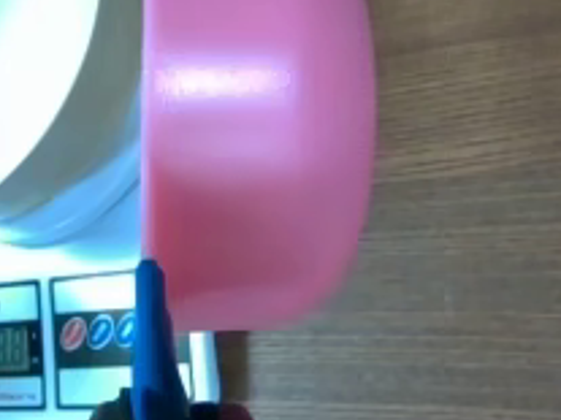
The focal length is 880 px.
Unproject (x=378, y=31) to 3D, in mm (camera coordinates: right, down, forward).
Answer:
(39, -74, 363)

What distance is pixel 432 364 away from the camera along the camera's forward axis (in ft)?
1.095

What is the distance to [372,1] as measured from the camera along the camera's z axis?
36.7cm

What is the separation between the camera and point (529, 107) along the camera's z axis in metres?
0.335

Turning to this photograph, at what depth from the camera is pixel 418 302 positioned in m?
0.339

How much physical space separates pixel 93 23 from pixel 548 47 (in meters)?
0.168

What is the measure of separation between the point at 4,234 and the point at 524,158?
21.7 cm

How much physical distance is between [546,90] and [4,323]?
247 millimetres

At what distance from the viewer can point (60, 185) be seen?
0.328 m

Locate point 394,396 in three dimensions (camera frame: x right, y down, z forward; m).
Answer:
(0.040, 0.067, 0.337)

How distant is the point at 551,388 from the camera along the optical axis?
12.46 inches

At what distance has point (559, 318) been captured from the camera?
1.047ft

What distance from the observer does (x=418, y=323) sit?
1.108 feet

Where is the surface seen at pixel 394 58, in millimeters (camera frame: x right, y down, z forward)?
(45, -62, 359)

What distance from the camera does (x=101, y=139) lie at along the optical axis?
0.330m
